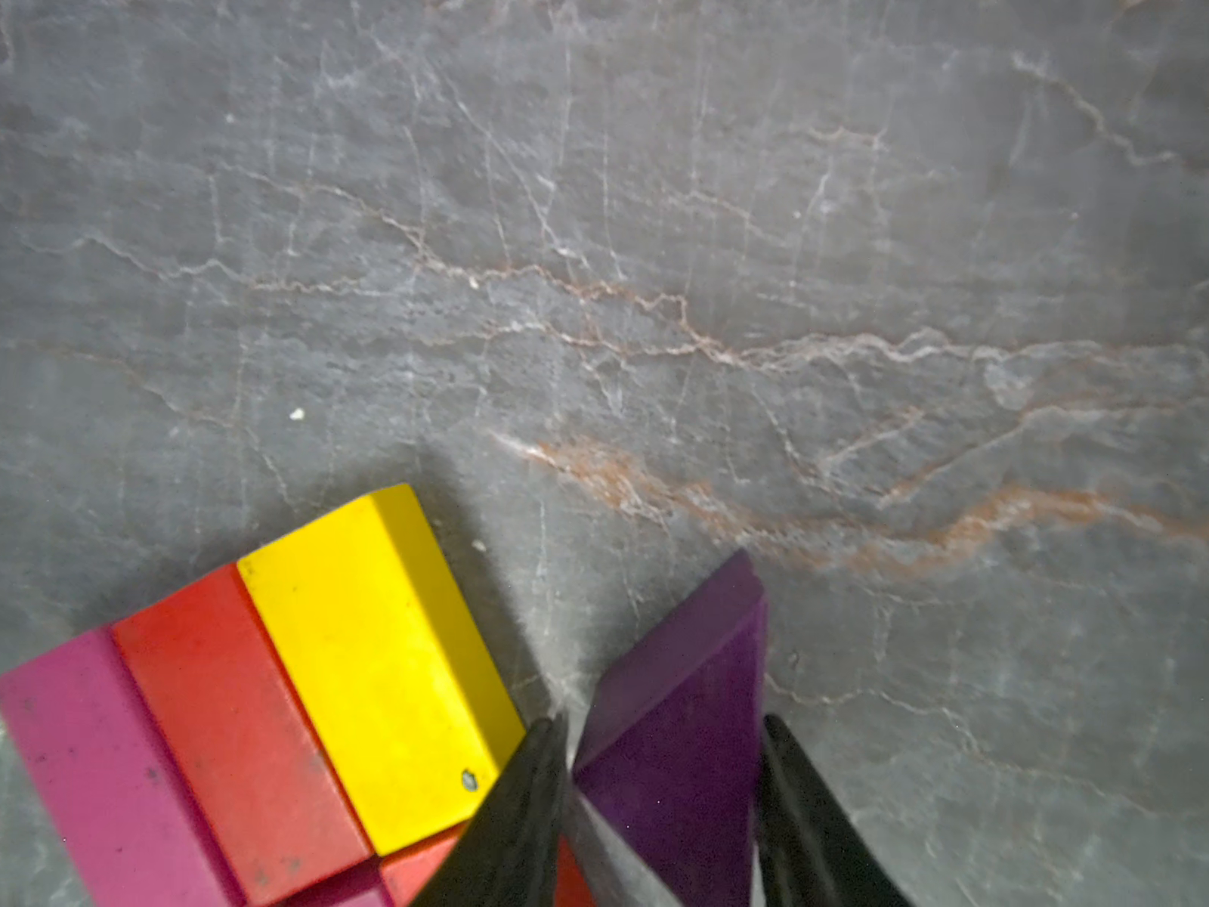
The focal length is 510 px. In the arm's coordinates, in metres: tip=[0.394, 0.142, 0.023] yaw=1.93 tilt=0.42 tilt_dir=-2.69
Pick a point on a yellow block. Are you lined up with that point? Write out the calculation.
Yellow block: at (370, 667)
Spot straight below the gripper: (660, 741)
Error right in the picture ≈ -0.054 m
Error up in the picture ≈ 0.012 m
Picture right, in the arm's axes = (cos(yaw), sin(yaw)) = (cos(1.93), sin(1.93)) = (-0.352, 0.936)
Picture up, in the arm's axes = (-sin(yaw), cos(yaw)) = (-0.936, -0.352)
Move = error right × picture right + error up × picture up = -0.054 × (-0.352, 0.936) + 0.012 × (-0.936, -0.352) = (0.008, -0.055) m
Target = tip + move = (0.394, 0.142) + (0.008, -0.055) = (0.402, 0.087) m
Distance to move = √(0.008² + (-0.055)²) = 0.056 m
Lined up (within 0.02 m)? 0.056 ≥ 0.02, so no
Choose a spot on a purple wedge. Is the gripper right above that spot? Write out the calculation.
Purple wedge: at (677, 729)
Spot straight below the gripper: (660, 741)
Error right in the picture ≈ 0.004 m
Error up in the picture ≈ 0.009 m
Picture right, in the arm's axes = (cos(yaw), sin(yaw)) = (cos(1.93), sin(1.93)) = (-0.352, 0.936)
Picture up, in the arm's axes = (-sin(yaw), cos(yaw)) = (-0.936, -0.352)
Move = error right × picture right + error up × picture up = 0.004 × (-0.352, 0.936) + 0.009 × (-0.936, -0.352) = (-0.010, 0.001) m
Target = tip + move = (0.394, 0.142) + (-0.010, 0.001) = (0.384, 0.143) m
Distance to move = √((-0.010)² + 0.001²) = 0.010 m
Lined up (within 0.02 m)? 0.010 < 0.02, so yes
